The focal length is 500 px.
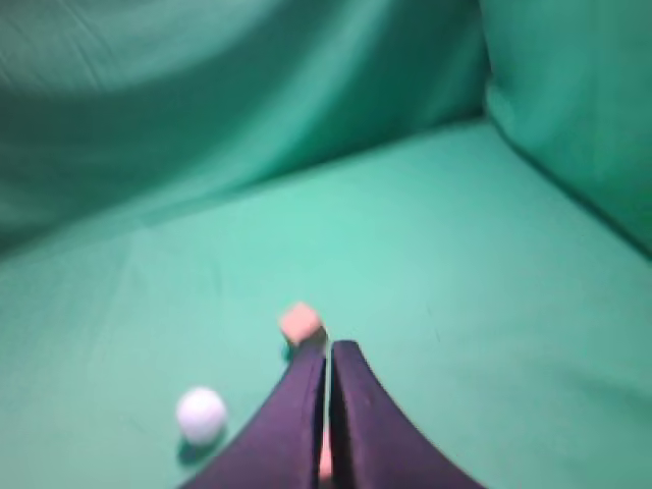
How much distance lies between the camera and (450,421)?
339 millimetres

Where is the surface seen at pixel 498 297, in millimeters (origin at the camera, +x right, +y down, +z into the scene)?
(134, 56, 394)

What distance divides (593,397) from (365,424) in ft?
1.005

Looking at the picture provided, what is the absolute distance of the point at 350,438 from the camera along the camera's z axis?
0.077m

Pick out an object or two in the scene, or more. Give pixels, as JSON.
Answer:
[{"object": "ball", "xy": [202, 413]}]

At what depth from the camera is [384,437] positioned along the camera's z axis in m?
0.076

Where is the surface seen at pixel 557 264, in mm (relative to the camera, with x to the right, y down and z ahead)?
(183, 30, 401)

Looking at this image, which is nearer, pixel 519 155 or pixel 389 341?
pixel 389 341

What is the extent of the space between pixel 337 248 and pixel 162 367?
0.186m

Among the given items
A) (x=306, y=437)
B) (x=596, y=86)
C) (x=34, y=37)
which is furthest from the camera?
(x=34, y=37)

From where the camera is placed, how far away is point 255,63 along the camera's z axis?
0.491 meters

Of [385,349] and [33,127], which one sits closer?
[385,349]

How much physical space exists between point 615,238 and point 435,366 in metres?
0.180

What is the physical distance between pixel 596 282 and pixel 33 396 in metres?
0.474

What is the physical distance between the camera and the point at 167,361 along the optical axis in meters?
0.429

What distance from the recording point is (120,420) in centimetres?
39.9

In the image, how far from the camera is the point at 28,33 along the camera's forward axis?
0.436 meters

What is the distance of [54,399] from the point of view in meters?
0.430
